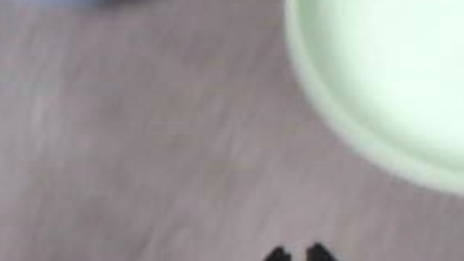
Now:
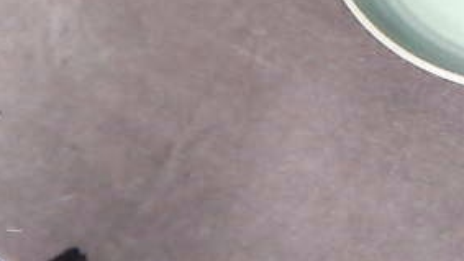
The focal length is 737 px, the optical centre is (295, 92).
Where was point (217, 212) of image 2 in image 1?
out of view
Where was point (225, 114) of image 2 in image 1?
[199, 202]
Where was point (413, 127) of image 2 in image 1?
[380, 218]
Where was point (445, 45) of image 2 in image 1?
[409, 137]
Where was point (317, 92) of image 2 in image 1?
[287, 182]
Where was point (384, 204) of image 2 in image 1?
out of view
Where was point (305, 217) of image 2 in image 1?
out of view
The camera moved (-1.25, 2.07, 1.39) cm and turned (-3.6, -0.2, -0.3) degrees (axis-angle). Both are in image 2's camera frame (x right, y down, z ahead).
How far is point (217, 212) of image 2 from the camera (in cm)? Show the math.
Same point in image 1: out of view, so can't triangulate
Depth by eye ≈ 33.5 cm
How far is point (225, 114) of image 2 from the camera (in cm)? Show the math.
Same point in image 1: (199, 202)
Lens distortion: small
Corrected for the turn = (199, 202) rotated by (3.6, 0.2, 0.3) degrees = (202, 155)
Parallax in y = 155 − 114 = 41 px
Pixels from centre = 155 − 92 = 63 px
Depth = (focal length × move down − pixels from centre × move ahead) ÷ parallax = (737 × 2.07 − 63 × 1.39) ÷ 41 = (1525.59 − 87.57) ÷ 41 = 1438.02 ÷ 41 = 35.1 cm
